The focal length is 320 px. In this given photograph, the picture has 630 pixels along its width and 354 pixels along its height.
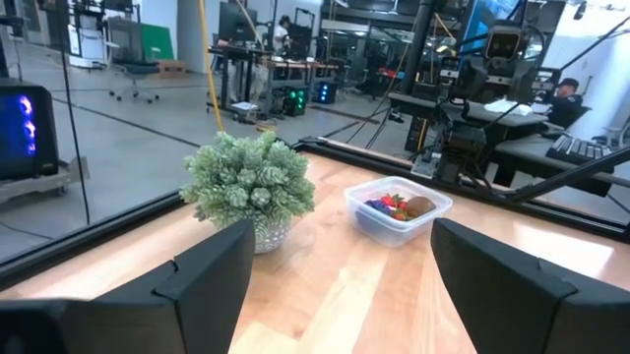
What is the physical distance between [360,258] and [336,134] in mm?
3724

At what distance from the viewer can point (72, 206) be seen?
1864 millimetres

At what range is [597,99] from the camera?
3.387 m

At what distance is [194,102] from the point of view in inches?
182.51

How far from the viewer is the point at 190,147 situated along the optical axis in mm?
3121

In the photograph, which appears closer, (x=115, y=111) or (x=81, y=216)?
(x=81, y=216)

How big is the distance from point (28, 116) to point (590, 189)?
8.532 feet

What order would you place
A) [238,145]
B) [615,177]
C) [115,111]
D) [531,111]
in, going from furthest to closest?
[115,111]
[531,111]
[615,177]
[238,145]

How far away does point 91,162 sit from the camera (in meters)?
2.467

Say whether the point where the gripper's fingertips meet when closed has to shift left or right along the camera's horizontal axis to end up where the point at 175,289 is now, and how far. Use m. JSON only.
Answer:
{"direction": "left", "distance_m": 0.038}

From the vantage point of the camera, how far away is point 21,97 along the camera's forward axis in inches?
69.01

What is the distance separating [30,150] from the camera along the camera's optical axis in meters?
1.839

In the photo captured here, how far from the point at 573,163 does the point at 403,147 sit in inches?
116.92

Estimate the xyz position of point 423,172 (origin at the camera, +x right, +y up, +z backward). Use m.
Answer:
(0.252, 0.017, -0.755)

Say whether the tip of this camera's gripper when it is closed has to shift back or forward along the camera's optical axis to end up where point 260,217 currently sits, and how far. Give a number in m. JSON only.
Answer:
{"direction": "forward", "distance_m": 0.229}

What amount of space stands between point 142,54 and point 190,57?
2.734 ft

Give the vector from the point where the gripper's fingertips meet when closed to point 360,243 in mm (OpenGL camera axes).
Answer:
(52, -73, -352)

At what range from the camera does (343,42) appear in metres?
4.841

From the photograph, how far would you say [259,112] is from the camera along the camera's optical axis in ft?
13.892

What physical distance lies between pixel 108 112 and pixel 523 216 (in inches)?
165.51

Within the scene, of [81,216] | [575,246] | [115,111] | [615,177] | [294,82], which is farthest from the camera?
[294,82]

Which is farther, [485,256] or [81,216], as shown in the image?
[81,216]

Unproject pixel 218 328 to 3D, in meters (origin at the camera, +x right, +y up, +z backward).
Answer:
(-0.024, -0.036, -0.077)

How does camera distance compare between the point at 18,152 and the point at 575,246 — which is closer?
the point at 575,246

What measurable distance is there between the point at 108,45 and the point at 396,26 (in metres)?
4.299

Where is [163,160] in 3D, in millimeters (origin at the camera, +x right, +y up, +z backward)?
(-1325, 165, -2735)

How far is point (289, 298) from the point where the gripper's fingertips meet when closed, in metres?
0.254
